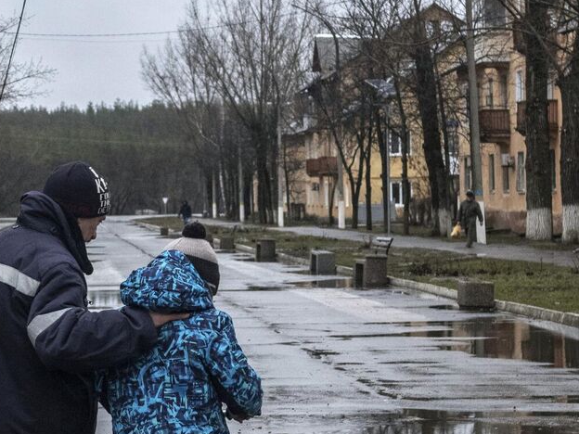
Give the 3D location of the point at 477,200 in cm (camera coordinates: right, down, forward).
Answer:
(576, -49, 5464)

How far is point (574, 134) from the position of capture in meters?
48.8

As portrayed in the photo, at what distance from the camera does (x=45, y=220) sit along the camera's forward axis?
19.1 feet

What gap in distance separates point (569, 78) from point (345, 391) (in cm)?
3253

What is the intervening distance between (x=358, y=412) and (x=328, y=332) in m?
8.61

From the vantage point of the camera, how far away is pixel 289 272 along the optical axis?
41265mm

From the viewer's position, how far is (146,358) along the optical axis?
5587 mm

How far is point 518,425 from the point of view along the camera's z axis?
13.4m

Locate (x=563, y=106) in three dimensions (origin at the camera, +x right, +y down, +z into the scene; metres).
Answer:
(7.45, -3.03, 48.79)

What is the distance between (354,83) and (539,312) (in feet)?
182

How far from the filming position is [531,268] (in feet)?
121

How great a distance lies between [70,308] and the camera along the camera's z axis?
18.0ft

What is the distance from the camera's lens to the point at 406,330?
23.0m

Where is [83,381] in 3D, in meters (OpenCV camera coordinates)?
(-0.68, 0.54, 5.65)

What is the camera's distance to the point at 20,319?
18.3 feet
